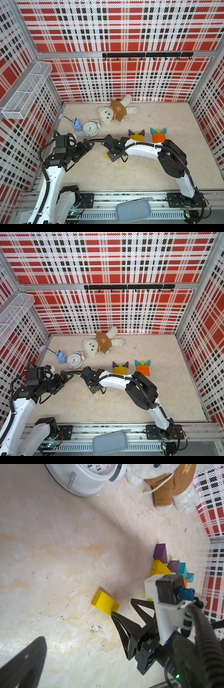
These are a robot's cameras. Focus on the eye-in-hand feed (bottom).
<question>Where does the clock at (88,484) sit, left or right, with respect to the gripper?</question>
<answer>left</answer>
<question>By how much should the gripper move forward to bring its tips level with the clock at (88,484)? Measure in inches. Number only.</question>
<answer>6.7</answer>
